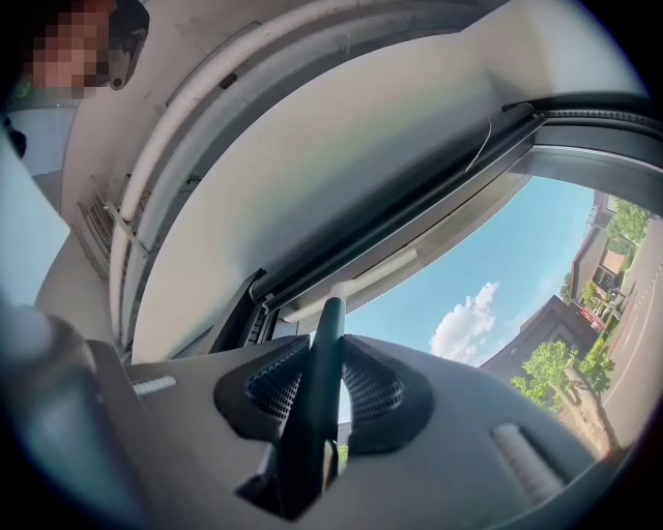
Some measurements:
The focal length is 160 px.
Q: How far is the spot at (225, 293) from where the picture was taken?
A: 40.2 cm
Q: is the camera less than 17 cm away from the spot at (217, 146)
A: no
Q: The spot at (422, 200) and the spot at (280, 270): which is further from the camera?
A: the spot at (280, 270)
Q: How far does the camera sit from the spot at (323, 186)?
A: 29.8 cm
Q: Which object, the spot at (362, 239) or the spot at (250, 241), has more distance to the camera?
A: the spot at (250, 241)
